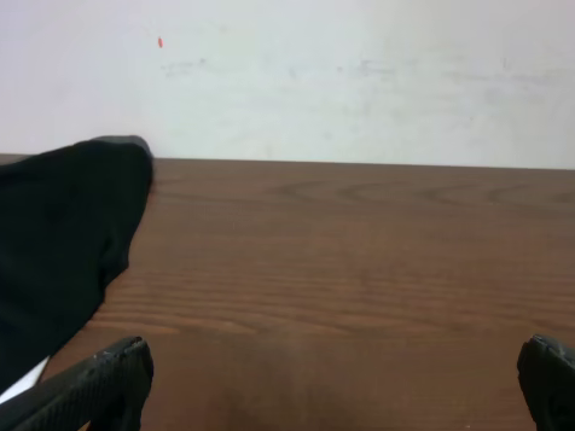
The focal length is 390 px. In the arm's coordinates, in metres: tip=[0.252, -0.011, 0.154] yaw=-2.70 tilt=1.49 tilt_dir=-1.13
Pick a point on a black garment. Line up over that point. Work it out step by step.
Black garment: pixel (46, 211)
Going straight down, the gripper lands: below the picture
Error right in the picture ≈ -0.297 m
Error up in the picture ≈ 0.289 m
Picture right, in the arm's axes = (cos(yaw), sin(yaw)) = (cos(-2.70), sin(-2.70)) = (-0.904, -0.427)
Picture up, in the arm's axes = (-sin(yaw), cos(yaw)) = (0.427, -0.904)
Move = error right × picture right + error up × picture up = -0.297 × (-0.904, -0.427) + 0.289 × (0.427, -0.904) = (0.392, -0.134) m
Target = tip + move = (0.252, -0.011) + (0.392, -0.134) = (0.644, -0.145) m
Distance to move = √(0.392² + (-0.134)²) = 0.414 m
Lined up to begin with (within 0.02 m)? 0.414 ≥ 0.02, so no
